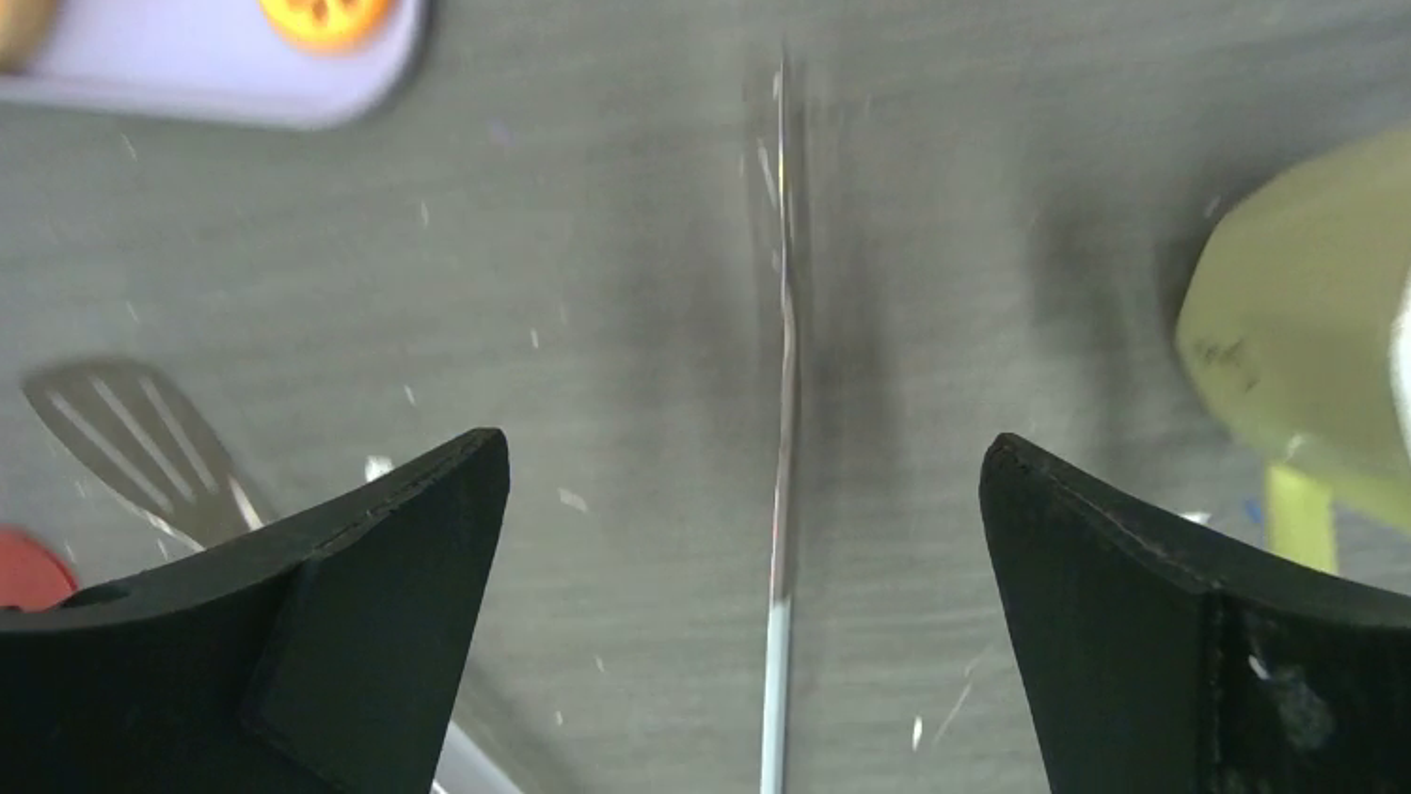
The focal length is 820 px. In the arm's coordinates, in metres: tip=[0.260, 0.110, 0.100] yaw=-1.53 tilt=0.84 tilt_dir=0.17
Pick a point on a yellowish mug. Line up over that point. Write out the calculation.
Yellowish mug: at (1370, 341)
Spot straight below the gripper: (788, 401)
Gap right in the picture: about 0.099 m
Gap up in the picture: about 0.020 m
Picture right, in the arm's axes = (cos(yaw), sin(yaw)) = (cos(-1.53), sin(-1.53)) = (0.041, -0.999)
Picture up, in the arm's axes = (-sin(yaw), cos(yaw)) = (0.999, 0.041)
Move = gap right * picture right + gap up * picture up = 0.099 * (0.041, -0.999) + 0.020 * (0.999, 0.041) = (0.024, -0.098) m
Goal = tip + move = (0.260, 0.110) + (0.024, -0.098) = (0.284, 0.012) m
Distance to move = sqrt(0.024^2 + (-0.098)^2) = 0.101 m
Already lined up (within 0.02 m)? 0.101 >= 0.02, so no
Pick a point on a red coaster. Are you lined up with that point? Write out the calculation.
Red coaster: at (17, 576)
Spot straight below the gripper: (788, 401)
Gap right in the picture: about -0.263 m
Gap up in the picture: about -0.061 m
Picture right, in the arm's axes = (cos(yaw), sin(yaw)) = (cos(-1.53), sin(-1.53)) = (0.041, -0.999)
Picture up, in the arm's axes = (-sin(yaw), cos(yaw)) = (0.999, 0.041)
Move = gap right * picture right + gap up * picture up = -0.263 * (0.041, -0.999) + (-0.061) * (0.999, 0.041) = (-0.072, 0.260) m
Goal = tip + move = (0.260, 0.110) + (-0.072, 0.260) = (0.188, 0.370) m
Distance to move = sqrt((-0.072)^2 + 0.260^2) = 0.270 m
Lined up (within 0.02 m)? 0.270 >= 0.02, so no
